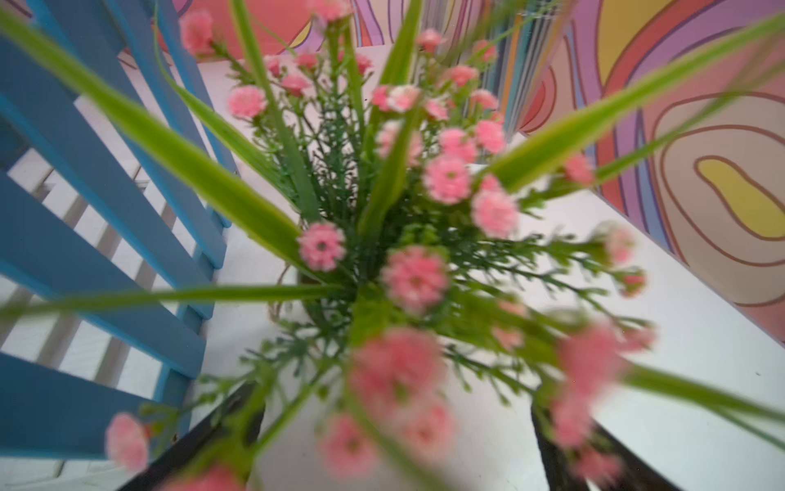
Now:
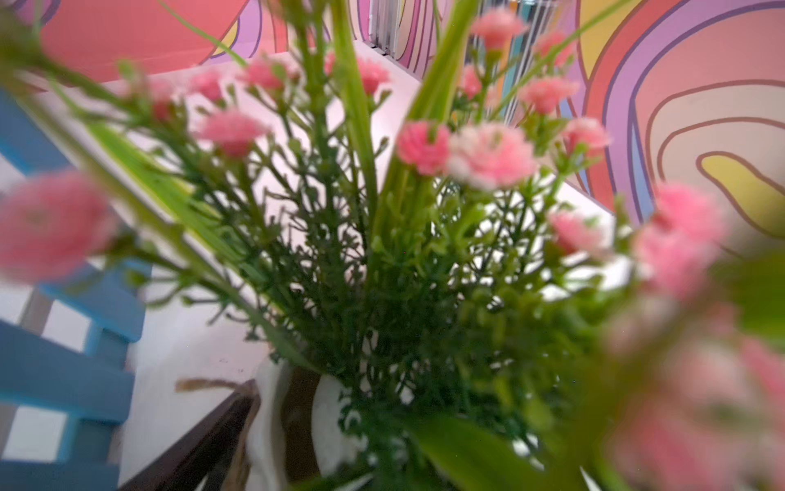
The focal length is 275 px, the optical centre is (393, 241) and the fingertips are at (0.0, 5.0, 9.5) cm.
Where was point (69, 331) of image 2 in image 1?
[185, 242]
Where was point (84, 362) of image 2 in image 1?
[192, 263]
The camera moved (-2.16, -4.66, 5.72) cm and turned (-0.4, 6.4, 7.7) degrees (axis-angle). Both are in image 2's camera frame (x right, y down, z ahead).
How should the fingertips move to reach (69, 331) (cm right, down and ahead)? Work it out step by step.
Same point in image 1: (185, 242)
Lens distortion: small, but non-square pixels can throw off triangulation
Depth by eye ≈ 13.8 cm
Right of the camera ≈ -16.4 cm
Down from the camera ≈ 4.3 cm
From the fingertips = (right, down, depth) − fingertips = (-16.4, 4.3, 13.8) − (0.0, 5.0, 9.5) = (-16.4, -0.7, 4.3) cm
Would the fingertips close on that exact spot? no
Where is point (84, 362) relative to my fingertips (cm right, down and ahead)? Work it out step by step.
Same point in image 1: (192, 263)
Lens distortion: small, but non-square pixels can throw off triangulation
Depth by eye ≈ 11.6 cm
Right of the camera ≈ -13.1 cm
Down from the camera ≈ 4.8 cm
From the fingertips = (right, down, depth) − fingertips = (-13.1, 4.8, 11.6) − (0.0, 5.0, 9.5) = (-13.1, -0.2, 2.1) cm
Would the fingertips close on that exact spot? no
